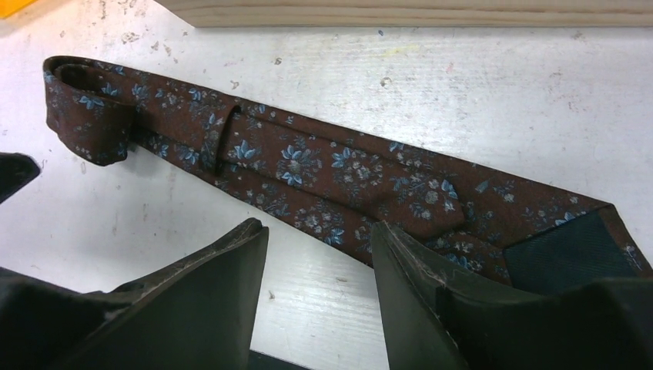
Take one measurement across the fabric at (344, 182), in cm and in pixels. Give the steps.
Real span: about 6.7 cm
Edge pixels: (327, 243), (358, 132)
Apparent span = sqrt((358 - 327)^2 + (243 - 132)^2) = 115 px
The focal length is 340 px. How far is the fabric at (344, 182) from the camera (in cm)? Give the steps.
Depth = focal length * real span / apparent span = 340 * 6.7 / 115 = 19.8 cm
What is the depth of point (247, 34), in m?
0.240
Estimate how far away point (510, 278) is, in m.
0.157
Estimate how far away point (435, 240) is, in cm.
16.8
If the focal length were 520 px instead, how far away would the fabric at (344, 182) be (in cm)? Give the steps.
Depth = focal length * real span / apparent span = 520 * 6.7 / 115 = 30.3 cm
